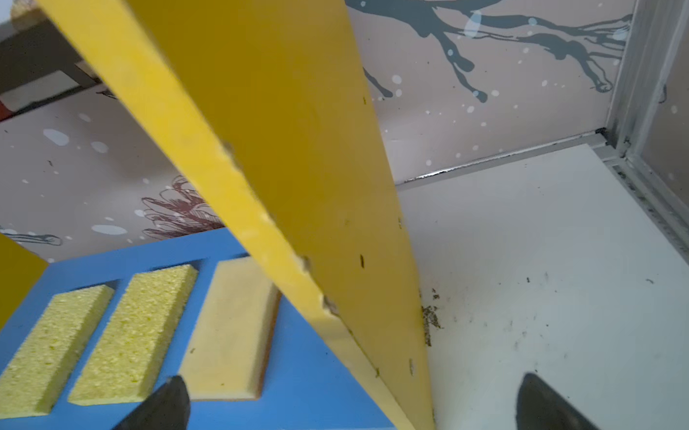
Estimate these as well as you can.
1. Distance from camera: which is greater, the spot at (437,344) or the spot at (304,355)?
the spot at (437,344)
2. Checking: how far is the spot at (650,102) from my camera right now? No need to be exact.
around 0.43 m
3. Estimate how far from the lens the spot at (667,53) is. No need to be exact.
around 0.39 m
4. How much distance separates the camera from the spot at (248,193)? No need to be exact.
around 0.07 m
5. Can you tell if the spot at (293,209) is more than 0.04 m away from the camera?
yes
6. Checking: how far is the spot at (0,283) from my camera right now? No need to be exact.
around 0.43 m
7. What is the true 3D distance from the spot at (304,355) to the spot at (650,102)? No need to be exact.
around 0.55 m
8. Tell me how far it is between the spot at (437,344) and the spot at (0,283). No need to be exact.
around 0.54 m
